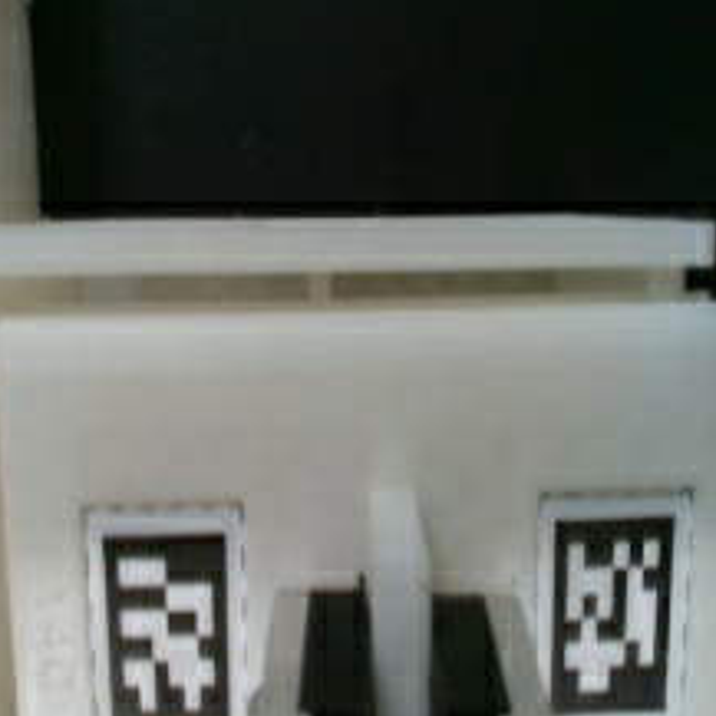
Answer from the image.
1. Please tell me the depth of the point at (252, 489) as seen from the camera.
4.1 in.
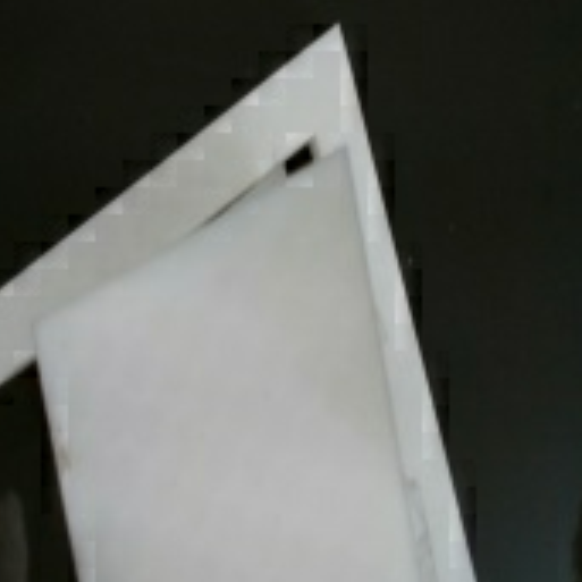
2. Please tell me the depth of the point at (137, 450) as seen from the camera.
3.6 in.
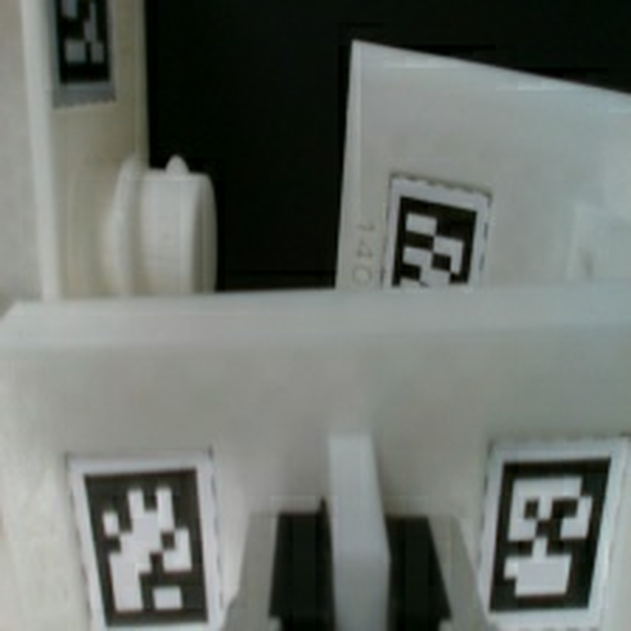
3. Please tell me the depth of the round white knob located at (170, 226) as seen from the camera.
3.8 in.
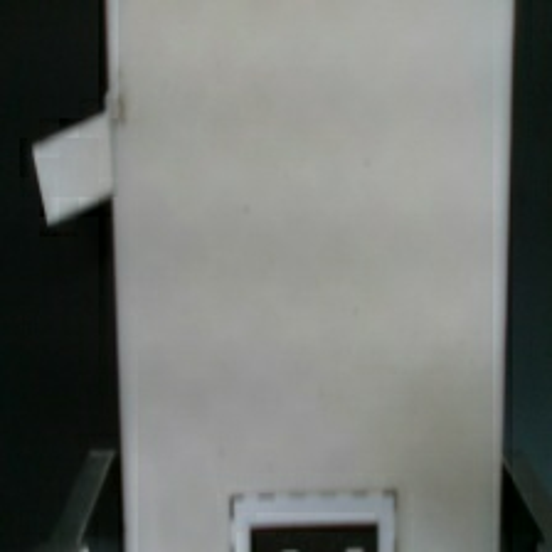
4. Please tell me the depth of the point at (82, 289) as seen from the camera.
8.8 in.
